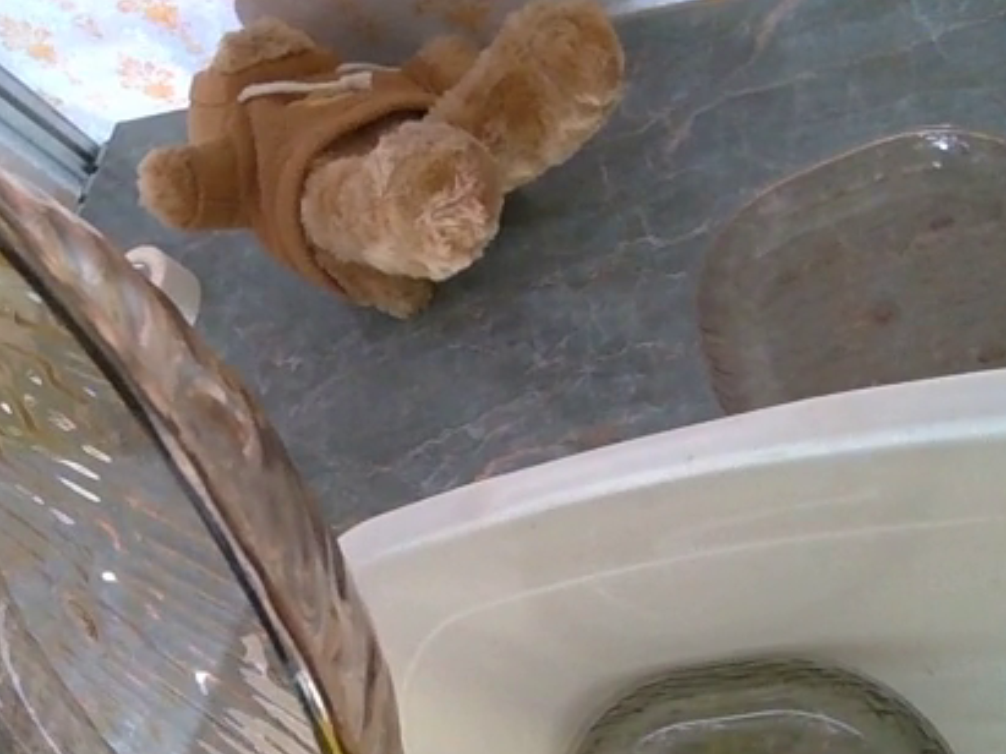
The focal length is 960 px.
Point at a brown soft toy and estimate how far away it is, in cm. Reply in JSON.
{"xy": [370, 175], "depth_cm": 40.8}
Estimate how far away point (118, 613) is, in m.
0.148
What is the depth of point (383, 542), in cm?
26.9
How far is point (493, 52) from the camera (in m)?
0.441
